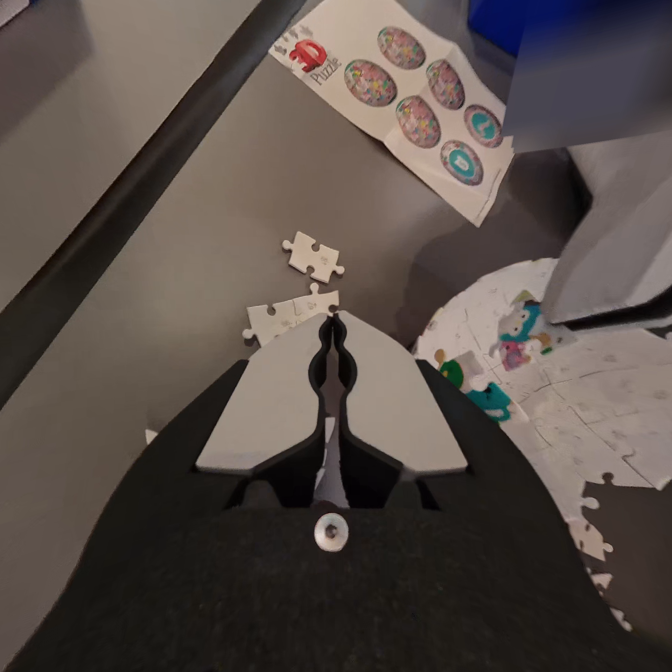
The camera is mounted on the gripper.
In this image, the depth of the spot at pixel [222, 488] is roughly 5.9 centimetres.
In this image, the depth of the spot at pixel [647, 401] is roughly 14.5 centimetres.
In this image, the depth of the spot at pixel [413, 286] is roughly 20.7 centimetres.
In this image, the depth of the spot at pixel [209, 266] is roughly 16.6 centimetres.
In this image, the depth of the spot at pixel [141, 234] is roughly 15.8 centimetres.
